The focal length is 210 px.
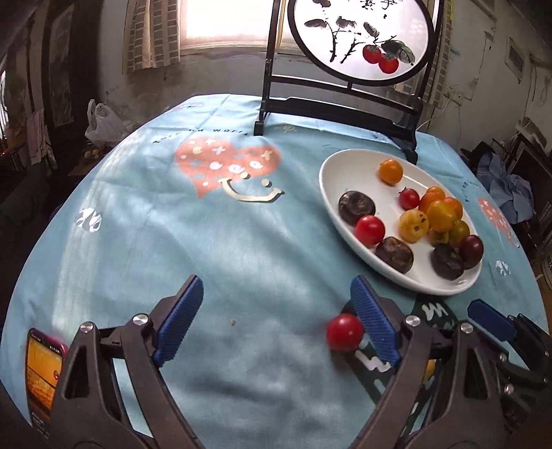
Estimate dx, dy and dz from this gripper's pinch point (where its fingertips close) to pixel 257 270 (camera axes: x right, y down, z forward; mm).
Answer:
(-16, 11, 51)

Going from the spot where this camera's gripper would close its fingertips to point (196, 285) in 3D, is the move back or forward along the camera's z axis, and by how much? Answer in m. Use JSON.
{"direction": "back", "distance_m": 0.025}

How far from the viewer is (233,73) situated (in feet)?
2.818

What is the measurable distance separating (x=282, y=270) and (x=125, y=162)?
27.6 cm

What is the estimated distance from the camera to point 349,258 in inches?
7.80

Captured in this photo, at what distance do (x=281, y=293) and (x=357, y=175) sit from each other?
21.4 cm

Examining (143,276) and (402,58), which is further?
(402,58)

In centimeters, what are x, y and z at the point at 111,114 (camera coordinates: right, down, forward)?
(-79.3, -50.3, 70.1)

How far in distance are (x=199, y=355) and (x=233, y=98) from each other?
23.93 inches

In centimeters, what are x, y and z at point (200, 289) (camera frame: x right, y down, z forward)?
(-4.3, 4.1, 11.2)

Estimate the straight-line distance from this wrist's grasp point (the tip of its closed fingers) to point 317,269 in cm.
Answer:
6.8

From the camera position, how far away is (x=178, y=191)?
237 mm

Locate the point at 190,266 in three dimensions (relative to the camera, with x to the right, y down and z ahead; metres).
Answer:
(-0.076, 0.042, 0.175)

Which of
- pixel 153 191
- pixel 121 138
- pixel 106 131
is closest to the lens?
pixel 153 191

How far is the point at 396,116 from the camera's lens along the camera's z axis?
3.002 feet

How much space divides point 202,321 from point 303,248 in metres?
0.114

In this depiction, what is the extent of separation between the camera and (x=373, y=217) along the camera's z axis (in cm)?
19.5

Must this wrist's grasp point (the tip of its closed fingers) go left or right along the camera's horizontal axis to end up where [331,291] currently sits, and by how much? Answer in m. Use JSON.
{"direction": "right", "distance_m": 0.048}

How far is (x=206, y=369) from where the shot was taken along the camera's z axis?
11.9 cm

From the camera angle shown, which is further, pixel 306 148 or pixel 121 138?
pixel 121 138

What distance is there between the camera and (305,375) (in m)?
0.125

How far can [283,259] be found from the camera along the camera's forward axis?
0.193 metres

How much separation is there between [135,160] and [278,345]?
305 millimetres

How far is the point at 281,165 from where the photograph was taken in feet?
0.972

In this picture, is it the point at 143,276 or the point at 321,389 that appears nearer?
the point at 321,389

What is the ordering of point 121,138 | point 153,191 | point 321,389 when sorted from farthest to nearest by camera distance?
1. point 121,138
2. point 153,191
3. point 321,389

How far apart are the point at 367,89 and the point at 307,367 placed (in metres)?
1.135
